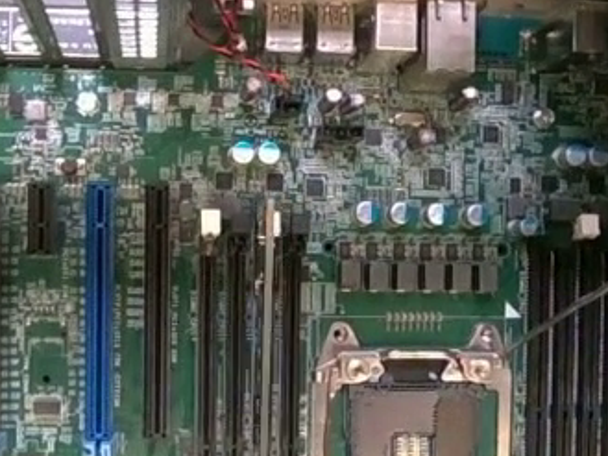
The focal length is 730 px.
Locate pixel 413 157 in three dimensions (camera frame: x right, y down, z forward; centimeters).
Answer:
(3.9, -2.5, 28.2)

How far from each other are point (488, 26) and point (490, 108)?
29 millimetres

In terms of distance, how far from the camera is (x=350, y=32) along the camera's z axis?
0.264 meters

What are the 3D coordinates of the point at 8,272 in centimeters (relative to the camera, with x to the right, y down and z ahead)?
(-10.5, 1.5, 24.8)

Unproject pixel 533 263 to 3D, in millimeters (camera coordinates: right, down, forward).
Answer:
(84, 14, 285)

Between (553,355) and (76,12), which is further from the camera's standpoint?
(553,355)

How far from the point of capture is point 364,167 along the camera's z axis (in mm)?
278

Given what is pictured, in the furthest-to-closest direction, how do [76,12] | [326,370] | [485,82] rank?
[485,82] > [326,370] > [76,12]

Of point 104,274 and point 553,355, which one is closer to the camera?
point 104,274

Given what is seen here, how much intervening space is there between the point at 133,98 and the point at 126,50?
23mm

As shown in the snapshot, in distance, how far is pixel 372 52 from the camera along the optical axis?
0.259m

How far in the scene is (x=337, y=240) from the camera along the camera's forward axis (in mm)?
273

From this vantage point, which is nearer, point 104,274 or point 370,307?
point 104,274

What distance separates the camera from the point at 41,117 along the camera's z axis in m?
0.254

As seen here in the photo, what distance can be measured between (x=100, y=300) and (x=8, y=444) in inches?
2.46

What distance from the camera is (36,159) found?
0.253 metres

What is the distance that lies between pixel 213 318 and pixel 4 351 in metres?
0.076

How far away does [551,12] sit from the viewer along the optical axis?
276mm

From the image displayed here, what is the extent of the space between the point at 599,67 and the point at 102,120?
0.189 meters

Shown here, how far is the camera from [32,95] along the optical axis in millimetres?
255

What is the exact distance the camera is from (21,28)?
0.225 m

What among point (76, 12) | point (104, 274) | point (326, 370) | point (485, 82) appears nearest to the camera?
point (76, 12)

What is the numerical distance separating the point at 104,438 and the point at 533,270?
0.554 ft
